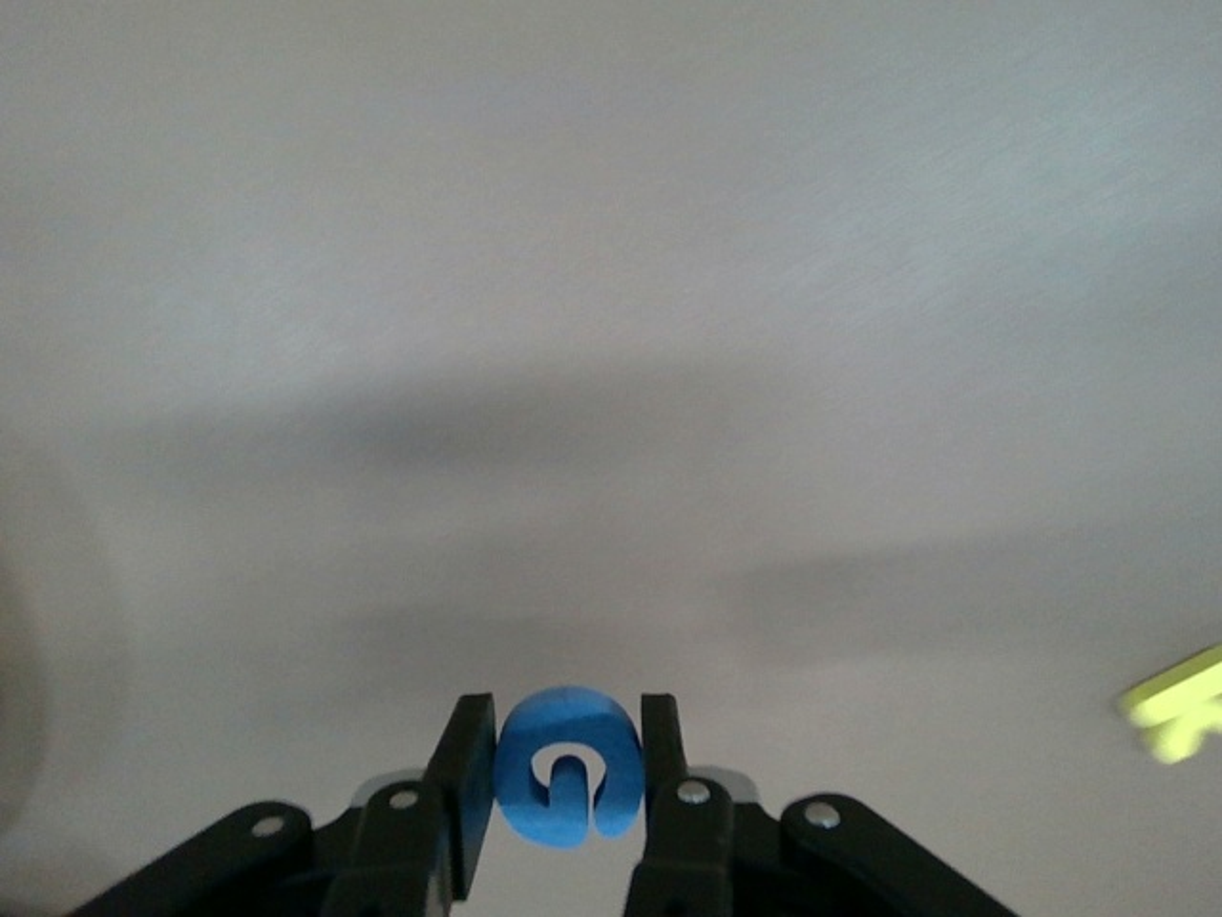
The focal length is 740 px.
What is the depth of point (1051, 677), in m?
0.223
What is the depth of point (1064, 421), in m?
0.209
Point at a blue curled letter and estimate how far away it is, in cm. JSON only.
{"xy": [568, 767], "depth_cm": 14.2}
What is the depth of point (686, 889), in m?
0.087
